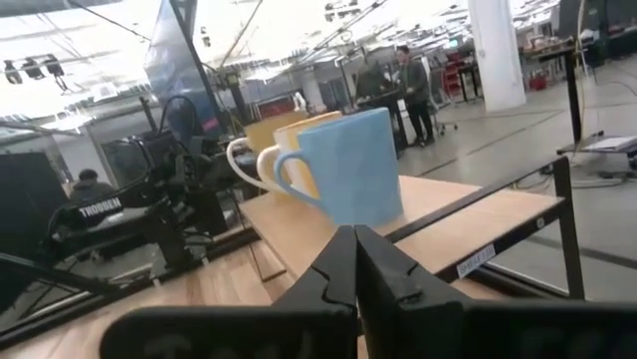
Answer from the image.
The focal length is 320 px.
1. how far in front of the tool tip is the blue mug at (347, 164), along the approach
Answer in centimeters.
11.7
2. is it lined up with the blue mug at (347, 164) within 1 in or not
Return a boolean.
True
